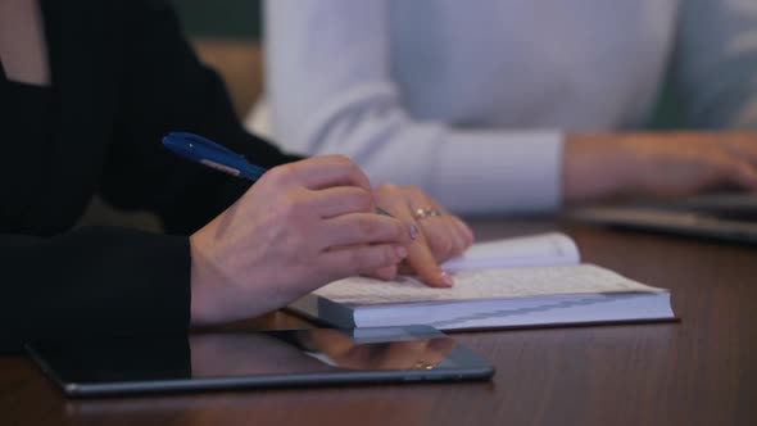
Ignore everything else; how wide is the blue pen at (217, 155)?
Answer:
1.2 cm
Find the depth of the open notebook.
Answer:
85.2 cm
Determine the length of the black tablet.
Answer:
20.2 cm
Depth to the black tablet, please.
Answer:
72.4 cm
